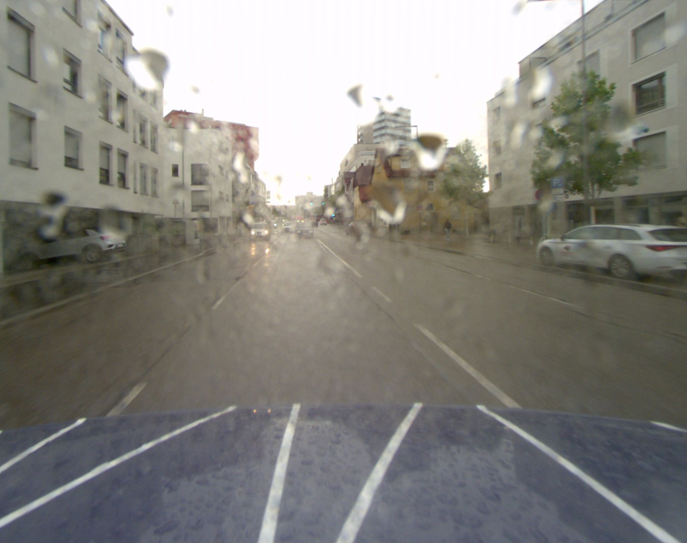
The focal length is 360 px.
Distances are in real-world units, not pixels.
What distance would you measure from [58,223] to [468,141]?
30.2m

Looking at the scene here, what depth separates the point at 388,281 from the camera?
32.9 ft

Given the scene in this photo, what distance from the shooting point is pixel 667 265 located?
9437 mm

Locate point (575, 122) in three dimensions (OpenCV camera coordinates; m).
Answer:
(10.88, -7.21, 17.93)

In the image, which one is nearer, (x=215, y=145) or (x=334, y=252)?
(x=334, y=252)

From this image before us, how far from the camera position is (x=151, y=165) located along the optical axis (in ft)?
65.0

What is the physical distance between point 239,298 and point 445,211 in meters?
39.1

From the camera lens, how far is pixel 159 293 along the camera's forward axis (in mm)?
8407

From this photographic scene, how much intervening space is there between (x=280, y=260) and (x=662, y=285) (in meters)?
11.5

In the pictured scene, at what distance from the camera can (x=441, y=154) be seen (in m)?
43.2

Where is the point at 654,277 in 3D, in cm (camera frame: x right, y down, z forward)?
(726, 6, 966)

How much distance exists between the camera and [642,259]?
9.84 metres

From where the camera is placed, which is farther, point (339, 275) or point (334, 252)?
point (334, 252)

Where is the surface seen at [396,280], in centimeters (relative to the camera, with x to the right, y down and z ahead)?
(134, 21, 1018)

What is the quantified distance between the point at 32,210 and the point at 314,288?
12.0 m

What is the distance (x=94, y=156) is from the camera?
42.6 feet

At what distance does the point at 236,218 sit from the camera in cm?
4602

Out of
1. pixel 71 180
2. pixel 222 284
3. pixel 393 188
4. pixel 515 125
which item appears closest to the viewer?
pixel 222 284

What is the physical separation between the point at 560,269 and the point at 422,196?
102ft

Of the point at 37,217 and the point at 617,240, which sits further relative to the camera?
the point at 37,217

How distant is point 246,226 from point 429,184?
2412 centimetres

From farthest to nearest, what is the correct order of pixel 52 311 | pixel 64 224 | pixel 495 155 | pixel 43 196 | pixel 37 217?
pixel 495 155
pixel 64 224
pixel 37 217
pixel 43 196
pixel 52 311

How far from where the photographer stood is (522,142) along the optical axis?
30.5 metres
